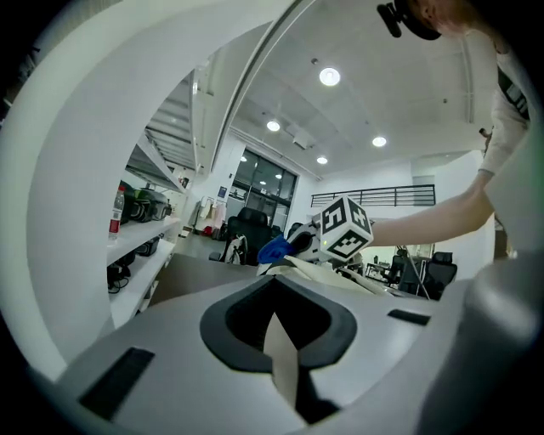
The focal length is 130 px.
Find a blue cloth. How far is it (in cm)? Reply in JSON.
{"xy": [278, 248], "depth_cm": 26.2}
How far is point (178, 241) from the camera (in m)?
3.245
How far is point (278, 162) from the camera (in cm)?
643.0
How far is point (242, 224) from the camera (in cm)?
136.9
